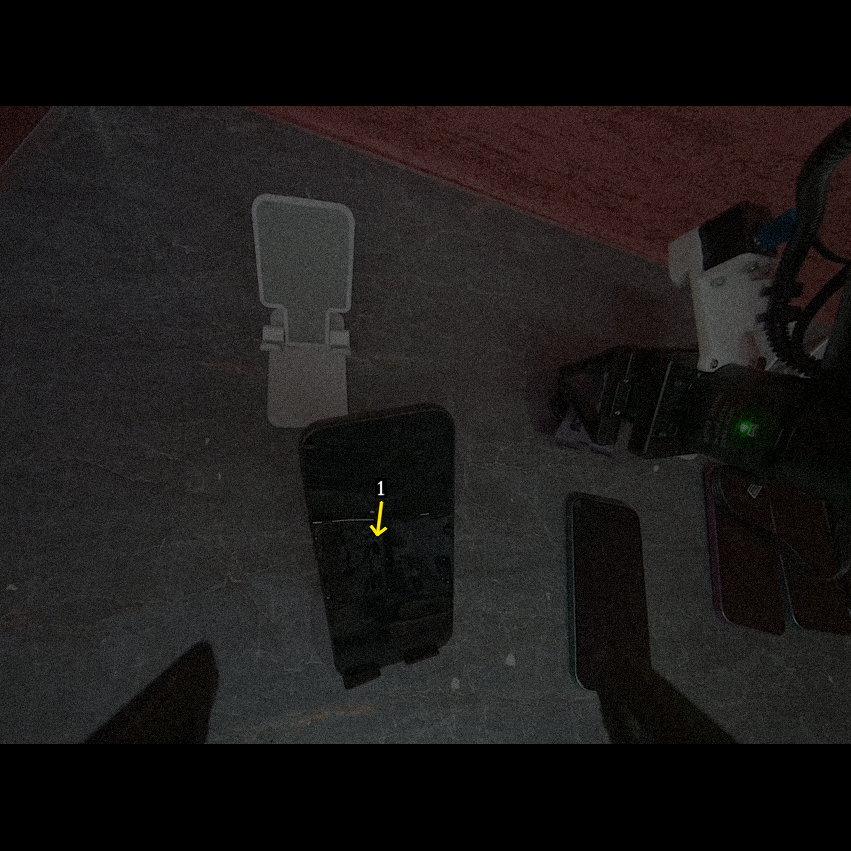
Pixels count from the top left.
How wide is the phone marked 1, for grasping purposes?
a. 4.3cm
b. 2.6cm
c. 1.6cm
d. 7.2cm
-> d.
